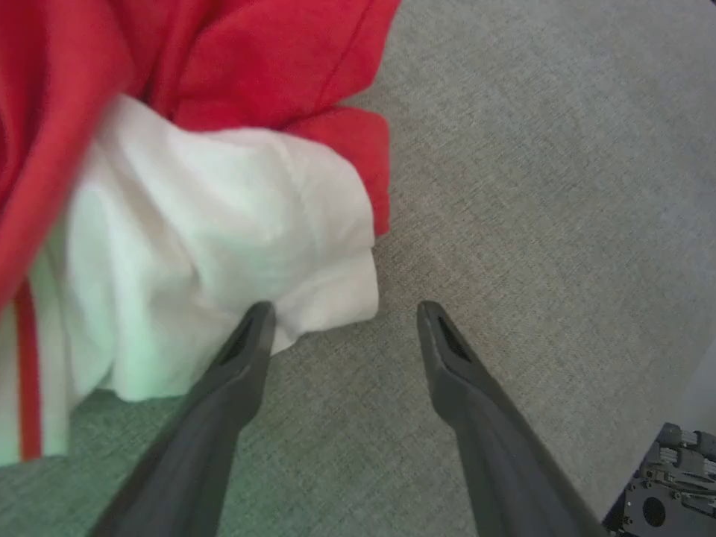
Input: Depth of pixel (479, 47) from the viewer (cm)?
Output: Maybe 17.2 cm.
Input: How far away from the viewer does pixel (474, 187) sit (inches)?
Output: Its depth is about 5.7 in.
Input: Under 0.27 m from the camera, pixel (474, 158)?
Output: Yes
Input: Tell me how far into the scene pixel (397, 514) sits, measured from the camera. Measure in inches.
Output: 4.2 in or so.
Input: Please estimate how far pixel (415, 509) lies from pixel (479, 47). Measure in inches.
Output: Approximately 7.6 in.
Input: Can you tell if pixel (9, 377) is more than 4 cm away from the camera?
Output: Yes
